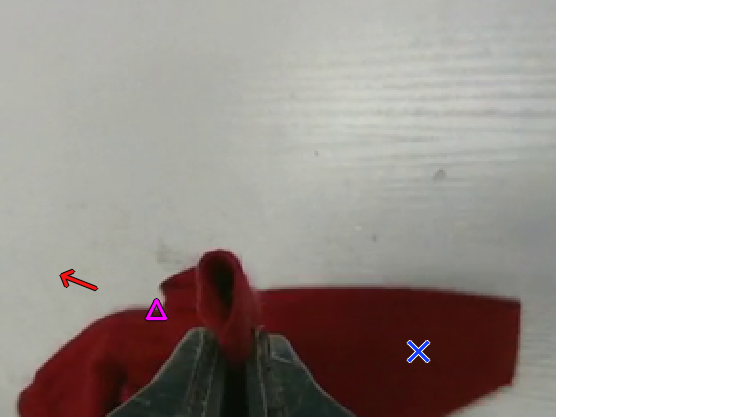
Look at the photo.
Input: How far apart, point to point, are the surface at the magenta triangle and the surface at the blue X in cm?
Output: ~14.2cm
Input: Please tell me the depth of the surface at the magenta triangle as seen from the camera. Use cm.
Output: ~36.5cm
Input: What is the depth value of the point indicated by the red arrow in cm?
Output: ~39.3cm
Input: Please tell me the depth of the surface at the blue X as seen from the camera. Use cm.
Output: ~29.6cm
